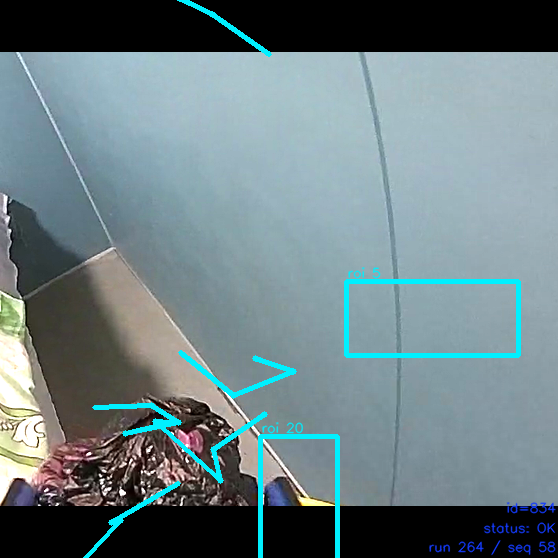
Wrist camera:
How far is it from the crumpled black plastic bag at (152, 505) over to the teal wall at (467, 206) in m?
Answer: Approximately 0.194 metres
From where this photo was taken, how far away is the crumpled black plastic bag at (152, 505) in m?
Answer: Approximately 0.099 metres
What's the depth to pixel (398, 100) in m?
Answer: Approximately 0.225 metres
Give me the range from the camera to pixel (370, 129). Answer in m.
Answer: Approximately 0.257 metres
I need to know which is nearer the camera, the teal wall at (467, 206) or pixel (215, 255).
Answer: The teal wall at (467, 206)
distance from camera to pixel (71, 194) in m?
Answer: Approximately 1.591 metres
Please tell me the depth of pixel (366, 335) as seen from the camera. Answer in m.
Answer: Approximately 0.378 metres
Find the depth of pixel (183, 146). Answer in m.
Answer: Approximately 0.534 metres
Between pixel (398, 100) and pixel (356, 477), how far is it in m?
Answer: Approximately 0.456 metres
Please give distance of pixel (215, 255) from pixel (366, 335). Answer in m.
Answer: Approximately 0.331 metres
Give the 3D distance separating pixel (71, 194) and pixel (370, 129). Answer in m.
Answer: Approximately 1.556 metres
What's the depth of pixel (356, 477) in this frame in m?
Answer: Approximately 0.547 metres
